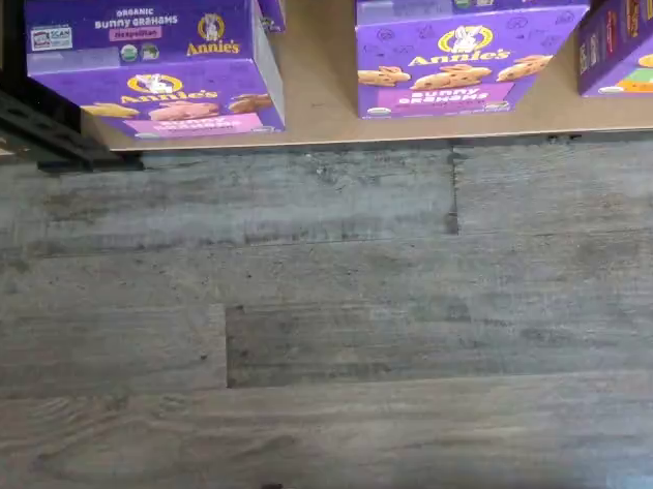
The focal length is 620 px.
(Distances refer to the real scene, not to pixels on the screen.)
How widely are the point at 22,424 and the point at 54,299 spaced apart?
0.130 m

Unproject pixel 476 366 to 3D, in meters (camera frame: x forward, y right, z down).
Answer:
(0.614, 0.148, 0.121)

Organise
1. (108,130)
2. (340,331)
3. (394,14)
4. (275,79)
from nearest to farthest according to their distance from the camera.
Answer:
(394,14) < (275,79) < (108,130) < (340,331)

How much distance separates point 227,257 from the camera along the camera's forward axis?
2.101 ft

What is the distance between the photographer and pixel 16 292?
651 mm

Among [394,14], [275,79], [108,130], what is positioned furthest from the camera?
[108,130]

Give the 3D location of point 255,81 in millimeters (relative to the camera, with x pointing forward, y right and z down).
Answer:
(417, -47, -108)

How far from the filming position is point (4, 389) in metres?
0.641

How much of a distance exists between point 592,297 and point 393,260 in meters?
0.198

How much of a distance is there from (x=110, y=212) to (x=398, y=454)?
383 mm

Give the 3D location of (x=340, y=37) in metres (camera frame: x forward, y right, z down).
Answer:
(0.580, 0.013, -0.190)

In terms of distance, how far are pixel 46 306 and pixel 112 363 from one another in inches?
3.58

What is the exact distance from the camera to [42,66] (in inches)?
15.01

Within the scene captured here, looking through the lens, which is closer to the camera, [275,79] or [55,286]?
[275,79]

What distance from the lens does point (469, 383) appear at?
2.009 ft

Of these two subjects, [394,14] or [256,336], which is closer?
[394,14]

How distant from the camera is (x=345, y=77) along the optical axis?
0.578m

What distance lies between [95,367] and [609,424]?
0.511 m

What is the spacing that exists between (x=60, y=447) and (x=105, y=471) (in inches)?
2.05

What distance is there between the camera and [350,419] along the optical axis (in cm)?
61.7

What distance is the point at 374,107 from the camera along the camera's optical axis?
0.533 metres

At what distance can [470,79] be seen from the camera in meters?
0.471
